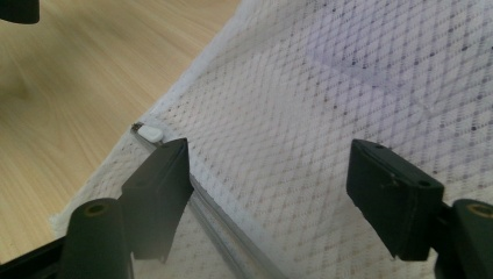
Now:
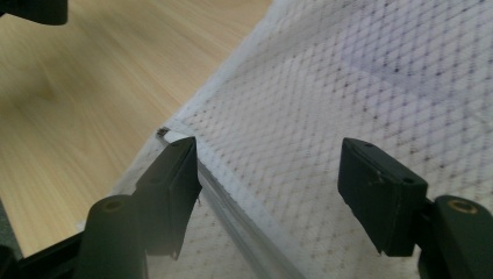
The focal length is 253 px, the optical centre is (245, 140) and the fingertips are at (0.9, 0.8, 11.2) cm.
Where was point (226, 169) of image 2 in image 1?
[203, 165]
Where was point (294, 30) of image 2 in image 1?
[261, 27]
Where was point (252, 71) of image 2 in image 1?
[223, 67]
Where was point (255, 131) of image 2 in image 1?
[226, 125]
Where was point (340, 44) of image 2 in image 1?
[304, 40]
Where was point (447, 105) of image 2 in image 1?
[396, 94]
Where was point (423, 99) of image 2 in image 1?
[377, 89]
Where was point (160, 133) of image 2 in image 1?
[134, 128]
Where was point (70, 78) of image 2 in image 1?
[45, 77]
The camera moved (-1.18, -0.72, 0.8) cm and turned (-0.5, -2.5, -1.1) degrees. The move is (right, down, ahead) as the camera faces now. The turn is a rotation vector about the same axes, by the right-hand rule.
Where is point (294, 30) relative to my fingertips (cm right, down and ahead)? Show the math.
In image 1: (261, 27)
Lens distortion: small
With the camera's turn undone = (261, 27) rotated by (0.5, 2.5, 1.1) degrees = (274, 24)
Shift in x = 274 - 294 = -20 px
Pixels from centre = 274 - 245 = 29 px
Depth = (focal length * move right - pixels from centre * move ahead) / shift = (253 * (-1.18) - 29 * 0.8) / (-20) = (-298.54 - 23.2) / (-20) = -321.74 / (-20) = 16.1 cm
Right of the camera = (x - centre x) * depth / focal length = (294 - 245) * 16.1 / 253 = 3.1 cm
Down from the camera = (y - centre y) * depth / focal length = (30 - 140) * 16.1 / 253 = -7.0 cm
Offset = (right, down, depth) - fingertips = (3.1, -7.0, 16.1) - (0.9, 0.8, 11.2) = (2.2, -7.8, 4.9) cm
If I closed now, would that point be between the fingertips? no
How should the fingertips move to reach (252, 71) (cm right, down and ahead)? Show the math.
In image 1: (223, 67)
Lens distortion: small
With the camera's turn undone = (223, 67) rotated by (0.5, 2.5, 1.1) degrees = (235, 65)
Shift in x = 235 - 252 = -17 px
Pixels from centre = 235 - 245 = -10 px
Depth = (focal length * move right - pixels from centre * move ahead) / shift = (253 * (-1.18) - (-10) * 0.8) / (-17) = (-298.54 - (-8)) / (-17) = -290.54 / (-17) = 17.1 cm
Right of the camera = (x - centre x) * depth / focal length = (252 - 245) * 17.1 / 253 = 0.5 cm
Down from the camera = (y - centre y) * depth / focal length = (71 - 140) * 17.1 / 253 = -4.7 cm
Offset = (right, down, depth) - fingertips = (0.5, -4.7, 17.1) - (0.9, 0.8, 11.2) = (-0.4, -5.5, 5.9) cm
If I closed now, would that point be between the fingertips? no
